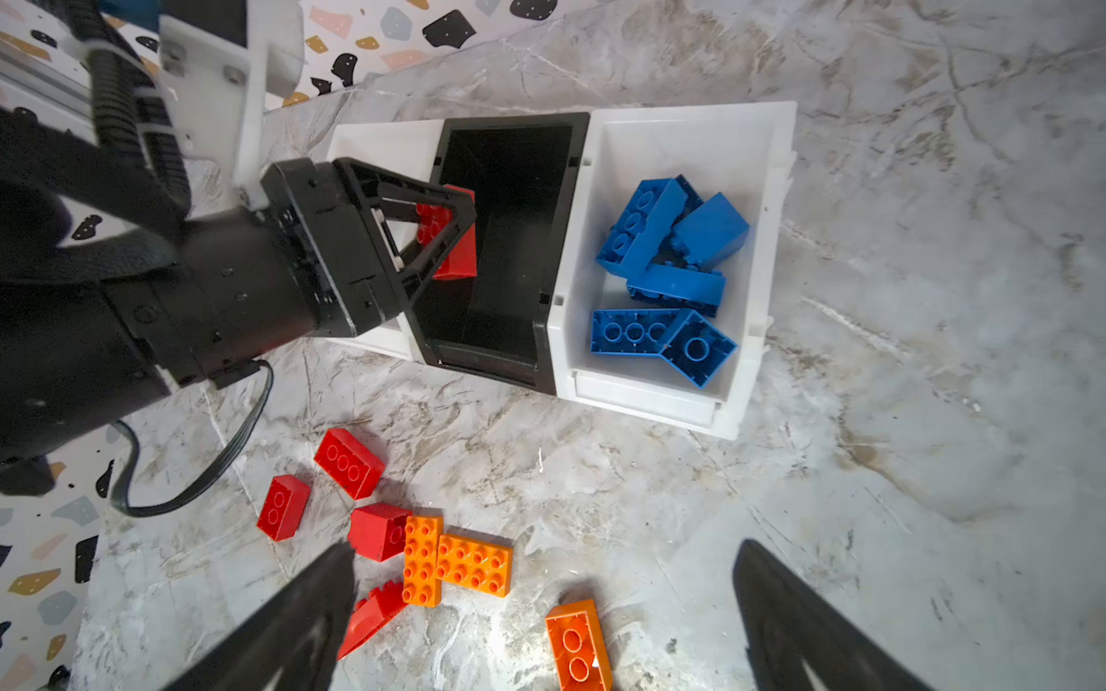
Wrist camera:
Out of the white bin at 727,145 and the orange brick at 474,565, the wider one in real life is the white bin.
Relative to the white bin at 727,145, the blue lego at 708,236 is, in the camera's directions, 0.005 m to the left, 0.049 m down and 0.017 m forward.
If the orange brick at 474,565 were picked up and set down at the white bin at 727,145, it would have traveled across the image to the right.
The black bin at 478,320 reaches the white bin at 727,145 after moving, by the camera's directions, 0.176 m to the right, 0.098 m up and 0.107 m back.
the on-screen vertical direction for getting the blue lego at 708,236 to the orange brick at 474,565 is down
